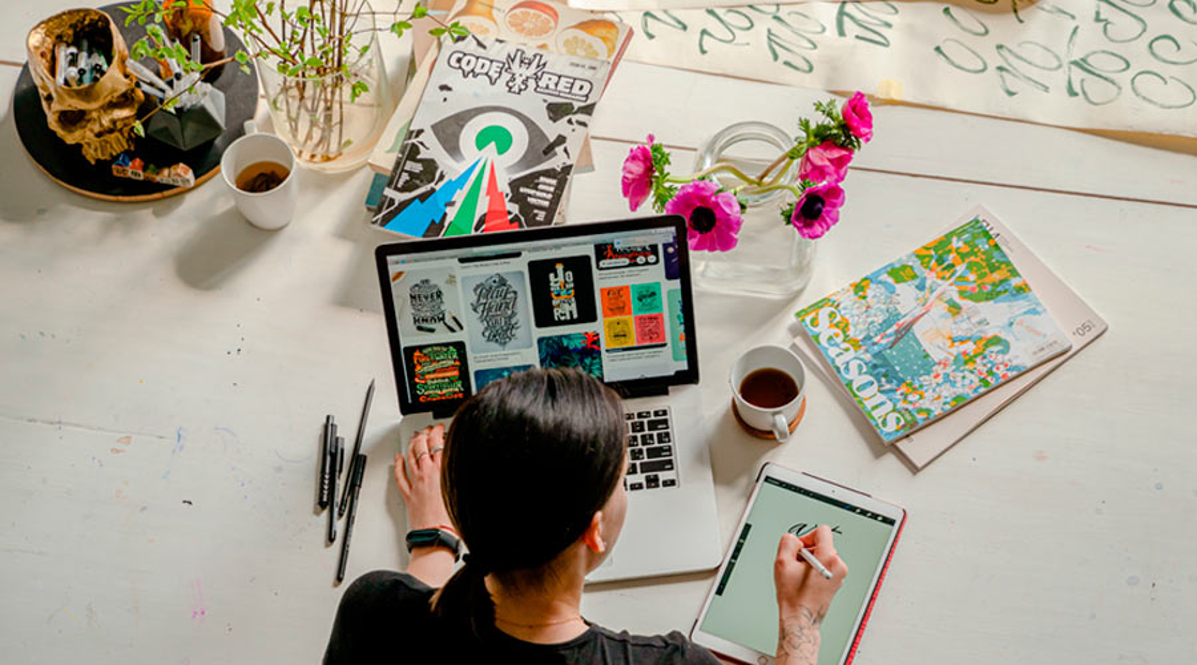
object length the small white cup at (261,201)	0.13 m
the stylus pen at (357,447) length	0.16 m
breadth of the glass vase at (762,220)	0.14 m
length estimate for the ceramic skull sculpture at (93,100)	0.18 m
